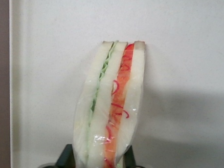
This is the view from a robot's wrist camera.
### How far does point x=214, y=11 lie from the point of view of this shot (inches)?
7.6 in

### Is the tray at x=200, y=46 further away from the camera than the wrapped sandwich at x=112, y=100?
yes

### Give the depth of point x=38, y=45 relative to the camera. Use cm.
22.4 cm

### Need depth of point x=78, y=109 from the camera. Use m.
0.146 m

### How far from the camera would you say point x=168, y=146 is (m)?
0.217 m

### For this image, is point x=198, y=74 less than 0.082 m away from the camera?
no

